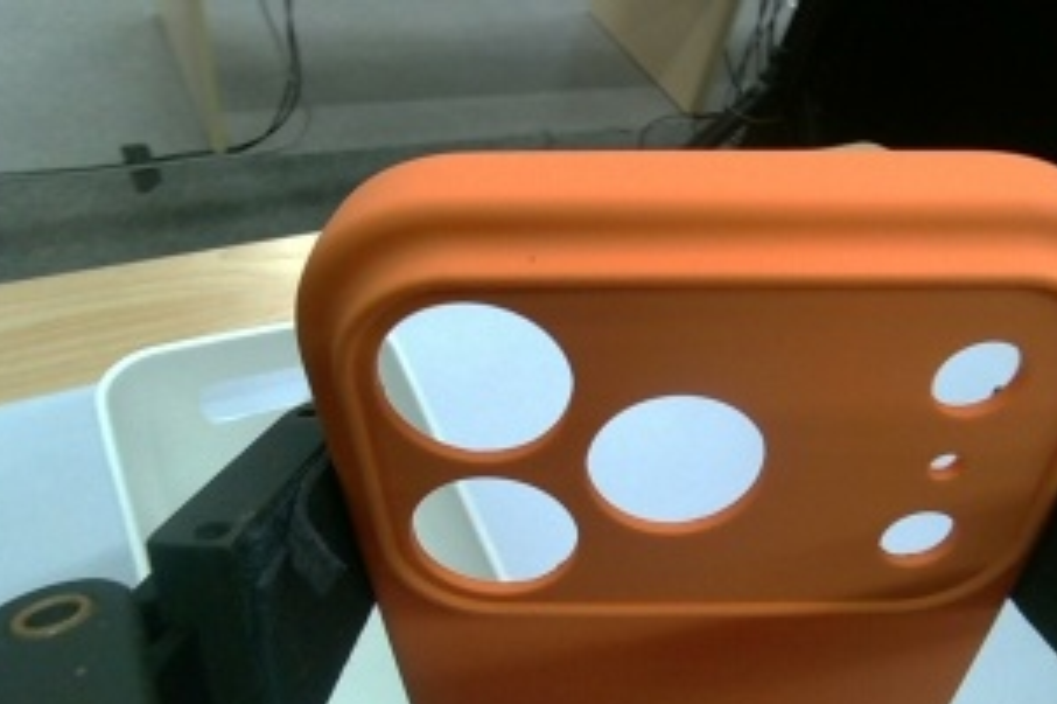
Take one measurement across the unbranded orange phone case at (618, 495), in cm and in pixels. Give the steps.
True size ≈ 7.4 cm
Opposite edges: (350, 499), (1053, 490)
Apparent size = √((1053 − 350)² + (499 − 490)²) = 703 px
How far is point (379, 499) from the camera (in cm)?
7.9
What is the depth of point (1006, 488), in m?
0.079
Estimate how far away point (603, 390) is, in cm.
7.2
